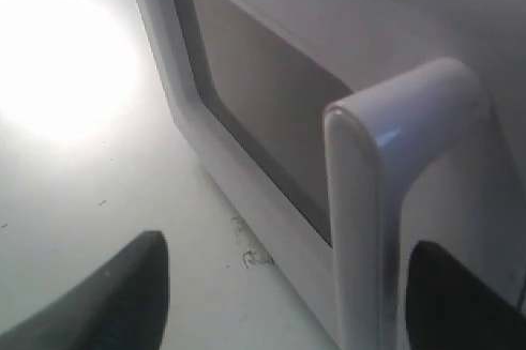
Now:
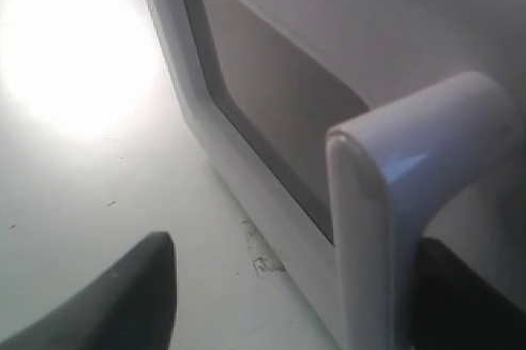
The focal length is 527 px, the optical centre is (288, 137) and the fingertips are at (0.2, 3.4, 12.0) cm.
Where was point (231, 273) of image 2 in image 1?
[222, 267]
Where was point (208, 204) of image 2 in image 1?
[197, 202]
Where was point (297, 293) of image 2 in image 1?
[282, 284]
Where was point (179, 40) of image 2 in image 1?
[169, 44]
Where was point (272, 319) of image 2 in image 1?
[261, 309]
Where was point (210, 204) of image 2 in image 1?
[200, 202]
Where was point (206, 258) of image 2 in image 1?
[197, 253]
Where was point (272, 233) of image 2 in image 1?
[262, 228]
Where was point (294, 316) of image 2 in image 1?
[282, 306]
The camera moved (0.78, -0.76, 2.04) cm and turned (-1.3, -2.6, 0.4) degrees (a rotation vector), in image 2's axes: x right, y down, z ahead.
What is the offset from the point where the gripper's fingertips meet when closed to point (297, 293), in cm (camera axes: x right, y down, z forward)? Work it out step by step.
In image 1: (282, 284)
Lens distortion: small
Without the rotation = (282, 284) rotated by (1.3, 2.6, -0.4) degrees = (307, 271)
Disparity in y = 271 - 293 = -22 px
Pixels from centre = 271 - 137 = 134 px
Depth = (focal length * move down - pixels from centre * move ahead) / disparity = (527 * (-0.76) - 134 * 2.04) / (-22) = (-400.52 - 273.36) / (-22) = -673.88 / (-22) = 30.6 cm
Right of the camera = (x - centre x) * depth / focal length = (297 - 288) * 30.6 / 527 = 0.5 cm
Down from the camera = (y - centre y) * depth / focal length = (293 - 137) * 30.6 / 527 = 9.1 cm
Offset = (right, down, depth) - fingertips = (0.5, 9.1, 30.6) - (0.2, 3.4, 12.0) = (0.3, 5.7, 18.6) cm
Is that point where the fingertips would close? no
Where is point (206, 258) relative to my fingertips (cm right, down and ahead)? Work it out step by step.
In image 1: (197, 253)
Lens distortion: small
Without the rotation = (197, 253) rotated by (1.3, 2.6, -0.4) degrees = (223, 240)
Disparity in y = 240 - 258 = -18 px
Pixels from centre = 240 - 137 = 103 px
Depth = (focal length * move down - pixels from centre * move ahead) / disparity = (527 * (-0.76) - 103 * 2.04) / (-18) = (-400.52 - 210.12) / (-18) = -610.64 / (-18) = 33.9 cm
Right of the camera = (x - centre x) * depth / focal length = (206 - 288) * 33.9 / 527 = -5.3 cm
Down from the camera = (y - centre y) * depth / focal length = (258 - 137) * 33.9 / 527 = 7.8 cm
Offset = (right, down, depth) - fingertips = (-5.3, 7.8, 33.9) - (0.2, 3.4, 12.0) = (-5.5, 4.4, 21.9) cm
Is that point where the fingertips would close? no
